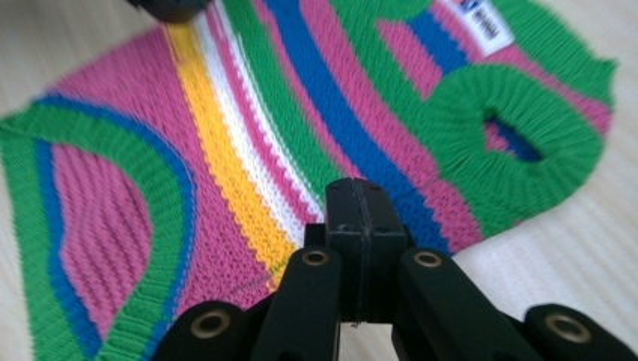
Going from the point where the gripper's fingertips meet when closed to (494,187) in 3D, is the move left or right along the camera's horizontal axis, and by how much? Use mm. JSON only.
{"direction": "right", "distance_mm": 53}

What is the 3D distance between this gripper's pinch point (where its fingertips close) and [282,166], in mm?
34

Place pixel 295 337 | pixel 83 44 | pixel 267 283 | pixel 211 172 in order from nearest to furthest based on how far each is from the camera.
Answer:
1. pixel 295 337
2. pixel 267 283
3. pixel 211 172
4. pixel 83 44

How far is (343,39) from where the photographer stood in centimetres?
15.3

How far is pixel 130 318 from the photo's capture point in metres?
0.118

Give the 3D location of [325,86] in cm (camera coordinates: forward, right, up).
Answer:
(14.5, 0.3, 4.2)

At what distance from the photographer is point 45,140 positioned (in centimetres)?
16.4

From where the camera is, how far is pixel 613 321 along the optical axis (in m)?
0.120

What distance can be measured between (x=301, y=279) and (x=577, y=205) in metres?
0.127

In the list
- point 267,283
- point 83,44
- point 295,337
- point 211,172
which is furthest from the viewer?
point 83,44

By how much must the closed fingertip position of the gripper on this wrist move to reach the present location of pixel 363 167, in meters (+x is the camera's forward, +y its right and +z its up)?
(0.015, 0.009, 0.011)

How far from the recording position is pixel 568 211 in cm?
13.1

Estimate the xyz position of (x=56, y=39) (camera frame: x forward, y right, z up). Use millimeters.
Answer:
(180, -146, 78)

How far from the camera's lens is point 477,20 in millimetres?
152

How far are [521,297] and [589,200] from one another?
0.158ft

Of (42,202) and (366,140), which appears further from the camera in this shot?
(42,202)

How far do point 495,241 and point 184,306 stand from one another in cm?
12.1

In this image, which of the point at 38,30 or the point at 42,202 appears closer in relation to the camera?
the point at 42,202

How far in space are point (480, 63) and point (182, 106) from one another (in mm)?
135

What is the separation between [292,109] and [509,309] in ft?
0.389

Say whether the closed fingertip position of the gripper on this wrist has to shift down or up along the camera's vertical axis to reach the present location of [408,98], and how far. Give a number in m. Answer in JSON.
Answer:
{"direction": "up", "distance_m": 0.041}

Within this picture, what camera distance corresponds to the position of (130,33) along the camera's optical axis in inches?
6.93

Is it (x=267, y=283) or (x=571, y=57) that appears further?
(x=571, y=57)

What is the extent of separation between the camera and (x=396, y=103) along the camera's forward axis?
0.446 feet

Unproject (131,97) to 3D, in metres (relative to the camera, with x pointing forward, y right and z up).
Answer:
(0.162, -0.093, 0.041)

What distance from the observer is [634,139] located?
13.4cm
